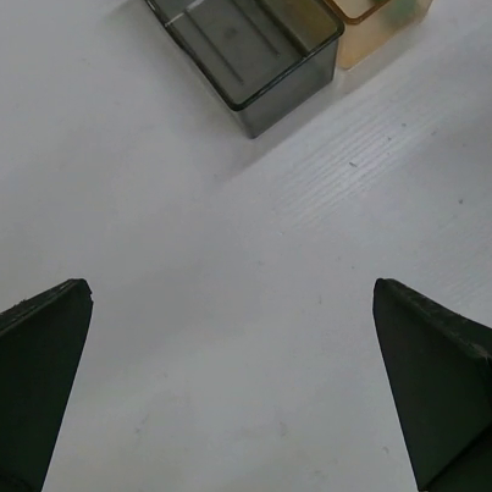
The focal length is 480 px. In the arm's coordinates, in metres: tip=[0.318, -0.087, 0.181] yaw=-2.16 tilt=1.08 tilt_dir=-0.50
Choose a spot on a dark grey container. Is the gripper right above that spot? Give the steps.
Dark grey container: pixel (258, 32)
Spot straight below the gripper: (279, 309)
Offset right in the picture: about -0.011 m
Offset up in the picture: about 0.196 m
Picture right, in the arm's axes = (cos(yaw), sin(yaw)) = (cos(-2.16), sin(-2.16)) = (-0.556, -0.831)
Picture up, in the arm's axes = (-sin(yaw), cos(yaw)) = (0.831, -0.556)
Move = offset right * picture right + offset up * picture up = -0.011 * (-0.556, -0.831) + 0.196 * (0.831, -0.556) = (0.169, -0.100) m
Goal = tip + move = (0.318, -0.087) + (0.169, -0.100) = (0.487, -0.187) m
Distance to move = sqrt(0.169^2 + (-0.100)^2) = 0.196 m
Lined up (within 0.02 m)? 0.196 >= 0.02, so no
